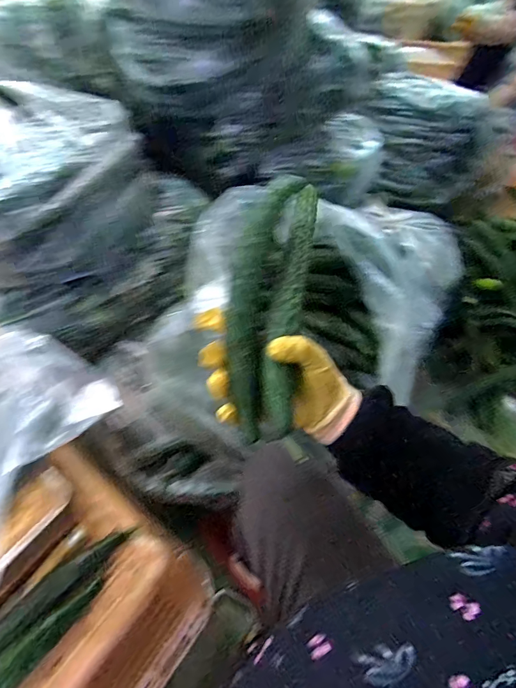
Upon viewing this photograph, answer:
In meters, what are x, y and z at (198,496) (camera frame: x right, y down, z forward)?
(-0.104, 0.268, 0.682)

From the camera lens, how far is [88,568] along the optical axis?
502 millimetres

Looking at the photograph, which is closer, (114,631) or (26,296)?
(114,631)

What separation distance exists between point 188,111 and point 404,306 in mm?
578

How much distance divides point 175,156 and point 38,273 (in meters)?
0.386

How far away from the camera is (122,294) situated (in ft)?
2.358

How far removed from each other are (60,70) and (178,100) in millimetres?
225

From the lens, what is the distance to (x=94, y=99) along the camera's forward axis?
69.6cm

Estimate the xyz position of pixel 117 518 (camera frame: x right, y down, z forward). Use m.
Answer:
(-0.202, 0.252, 0.559)

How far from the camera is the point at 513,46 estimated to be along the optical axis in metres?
1.761

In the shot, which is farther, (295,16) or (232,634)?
(232,634)

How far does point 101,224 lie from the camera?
0.680 m

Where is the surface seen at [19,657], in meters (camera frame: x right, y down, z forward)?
(-0.271, 0.356, 0.440)

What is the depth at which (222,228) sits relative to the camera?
2.117 feet

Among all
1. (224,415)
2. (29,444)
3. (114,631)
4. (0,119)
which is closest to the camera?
(224,415)

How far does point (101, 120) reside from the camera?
67.7 cm

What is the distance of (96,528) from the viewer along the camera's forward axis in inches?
21.00

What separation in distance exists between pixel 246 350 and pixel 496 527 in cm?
27.1

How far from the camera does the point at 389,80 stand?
1.310 m

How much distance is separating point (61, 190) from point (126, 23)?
34.2 centimetres

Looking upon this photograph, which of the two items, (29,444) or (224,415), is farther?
(29,444)

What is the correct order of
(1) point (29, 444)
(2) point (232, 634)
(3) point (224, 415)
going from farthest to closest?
(2) point (232, 634), (1) point (29, 444), (3) point (224, 415)

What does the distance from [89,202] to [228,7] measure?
0.392m
